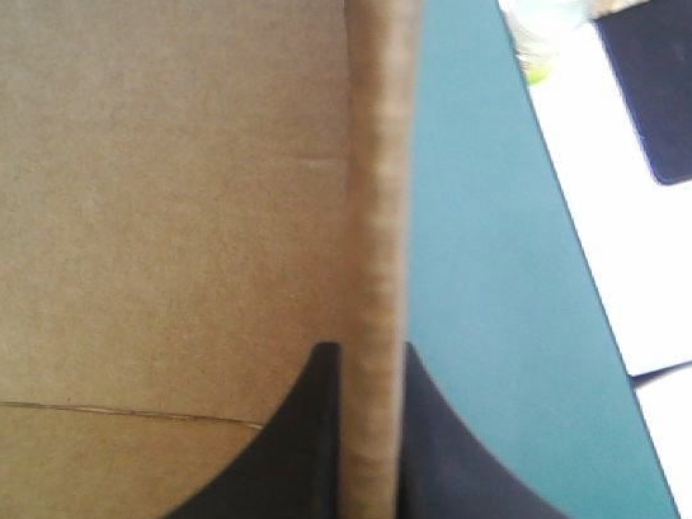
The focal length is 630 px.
Question: Could you estimate how far the point at (272,223) is from the camera? No need to be exact. Reply in plain English.
Answer: The point at (272,223) sits 20 cm from the camera.

Question: How far does the camera sit from the point at (172,18)? No need to be exact. Reply in plain English.
Answer: The camera's distance to the point at (172,18) comes out to 20 cm.

Question: How do the point at (448,55) and the point at (182,99) compare, which is closer to the camera? Reply in plain English.
Answer: Between the point at (448,55) and the point at (182,99), the one closer to the camera is the point at (182,99).

Question: What is the true 3D distance from the point at (319,419) to the point at (475,226)? No need to be exact. Reply in plain English.
Answer: The estimated distance from the point at (475,226) to the point at (319,419) is 29 cm.

